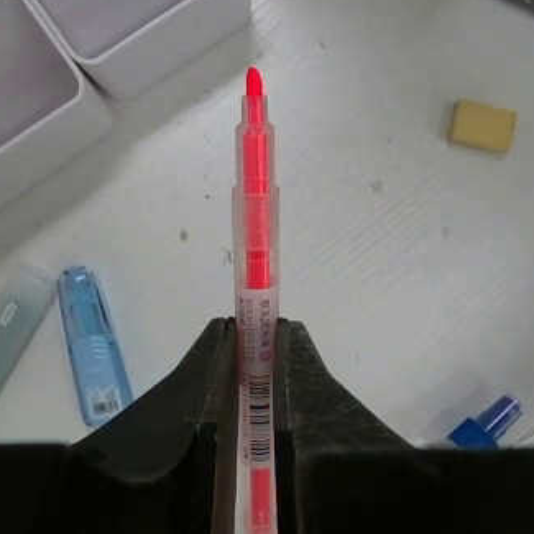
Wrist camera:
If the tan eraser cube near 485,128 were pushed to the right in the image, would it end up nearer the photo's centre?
No
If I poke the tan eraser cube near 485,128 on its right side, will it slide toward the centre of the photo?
Yes
